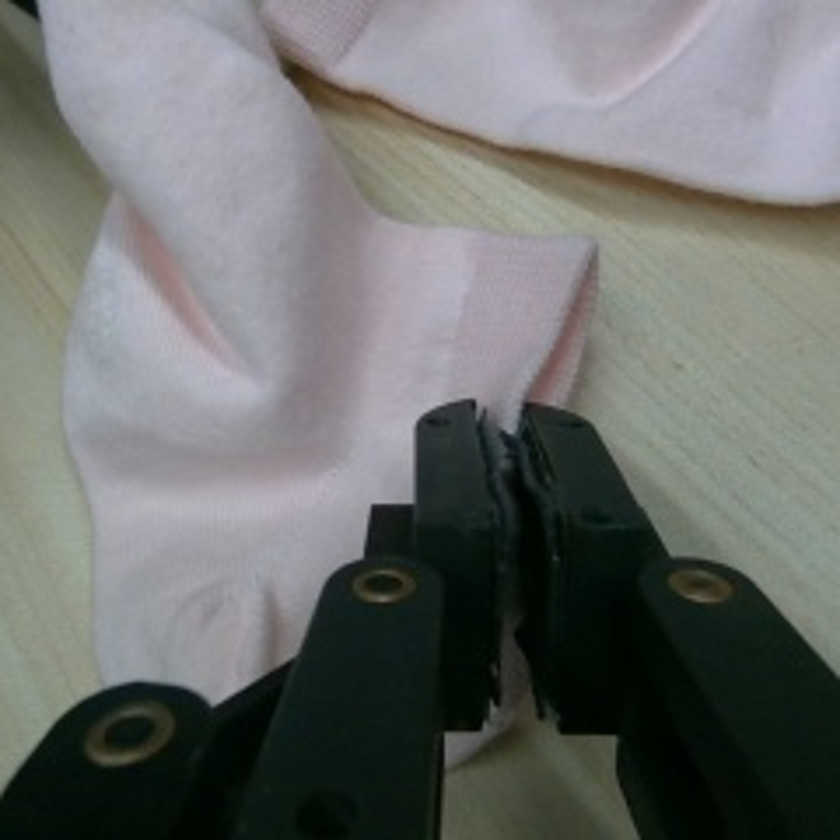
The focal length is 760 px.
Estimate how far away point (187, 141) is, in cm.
9.6
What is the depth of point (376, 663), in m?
0.06
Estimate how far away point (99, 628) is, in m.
0.10
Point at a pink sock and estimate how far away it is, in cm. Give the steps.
Pixel: (288, 320)
Endpoints: (67, 354), (584, 323)
Size in pixels = sqrt((584 - 67)^2 + (354 - 323)^2) = 518 px
True size ≈ 7.0 cm
Distance from the camera = focal length * true size / size in pixels = 760 * 7.0 / 518 = 10.3 cm
